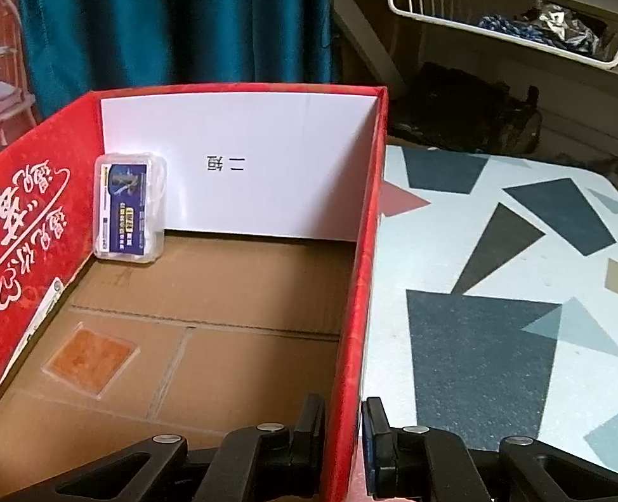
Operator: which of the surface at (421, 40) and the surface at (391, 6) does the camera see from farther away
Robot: the surface at (421, 40)
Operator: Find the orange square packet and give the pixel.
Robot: (89, 355)
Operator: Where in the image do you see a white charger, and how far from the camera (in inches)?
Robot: I can't answer that: there isn't a white charger in the photo.
